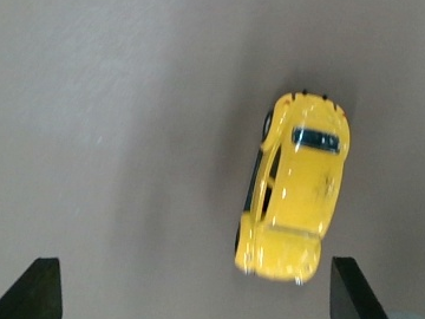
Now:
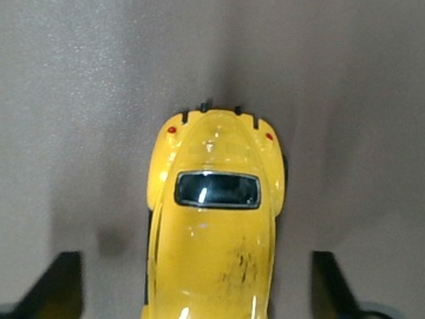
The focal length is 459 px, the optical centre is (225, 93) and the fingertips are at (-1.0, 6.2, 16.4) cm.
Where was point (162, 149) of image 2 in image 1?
[280, 112]
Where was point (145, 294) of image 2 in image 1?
[249, 192]
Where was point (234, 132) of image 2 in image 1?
[323, 109]
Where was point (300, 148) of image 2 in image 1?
[360, 124]
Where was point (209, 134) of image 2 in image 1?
[309, 107]
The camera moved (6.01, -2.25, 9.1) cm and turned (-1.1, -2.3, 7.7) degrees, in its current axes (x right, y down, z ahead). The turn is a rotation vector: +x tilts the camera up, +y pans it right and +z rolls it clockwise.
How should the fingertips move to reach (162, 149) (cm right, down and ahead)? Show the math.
In image 1: (280, 112)
Lens distortion: small
Without the rotation = (280, 112) rotated by (1.1, 2.3, -7.7) degrees = (300, 94)
Shift in x = 300 - 162 = 138 px
Pixels from centre = 300 - 225 = 75 px
Depth = (focal length × move right - pixels from centre × move ahead) / shift = (459 × 6.01 - 75 × 9.1) / 138 = (2758.59 - 682.5) / 138 = 2076.09 / 138 = 15.0 cm
Right of the camera = (x - centre x) × depth / focal length = (162 - 225) × 15.0 / 459 = -2.1 cm
Down from the camera = (y - centre y) × depth / focal length = (149 - 93) × 15.0 / 459 = 1.8 cm
From the fingertips = (right, down, depth) - fingertips = (-2.1, 1.8, 15.0) - (-1.0, 6.2, 16.4) = (-1.1, -4.4, -1.4) cm
Would the fingertips close on that exact spot? no
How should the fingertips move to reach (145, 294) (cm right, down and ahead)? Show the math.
In image 1: (249, 192)
Lens distortion: small
Without the rotation = (249, 192) rotated by (1.1, 2.3, -7.7) degrees = (280, 178)
Shift in x = 280 - 145 = 135 px
Pixels from centre = 280 - 225 = 55 px
Depth = (focal length × move right - pixels from centre × move ahead) / shift = (459 × 6.01 - 55 × 9.1) / 135 = (2758.59 - 500.5) / 135 = 2258.09 / 135 = 16.7 cm
Right of the camera = (x - centre x) × depth / focal length = (145 - 225) × 16.7 / 459 = -2.9 cm
Down from the camera = (y - centre y) × depth / focal length = (294 - 93) × 16.7 / 459 = 7.3 cm
From the fingertips = (right, down, depth) - fingertips = (-2.9, 7.3, 16.7) - (-1.0, 6.2, 16.4) = (-1.9, 1.1, 0.3) cm
Would the fingertips close on that exact spot? maybe
